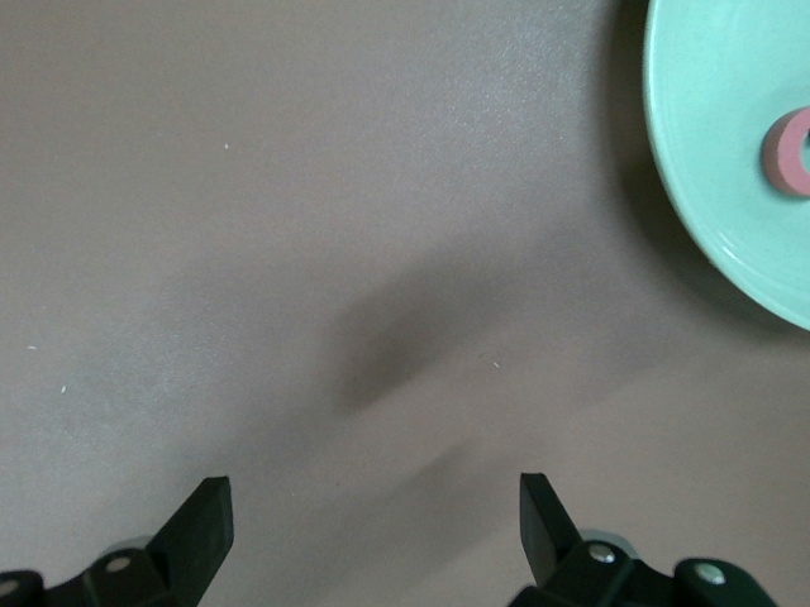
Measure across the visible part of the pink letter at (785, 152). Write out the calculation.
Physical span ≈ 2.8 cm
Edge pixels: (785, 115), (785, 194)
Span in pixels = 194 − 115 = 79 px
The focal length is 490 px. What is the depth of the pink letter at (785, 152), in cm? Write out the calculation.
Distance = focal length × physical span / span in pixels = 490 × 2.8 / 79 = 17.4 cm
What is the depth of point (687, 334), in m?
0.194
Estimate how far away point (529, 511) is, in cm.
13.5
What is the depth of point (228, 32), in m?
0.175
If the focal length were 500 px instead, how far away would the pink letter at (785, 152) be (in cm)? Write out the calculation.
Distance = focal length × physical span / span in pixels = 500 × 2.8 / 79 = 17.7 cm
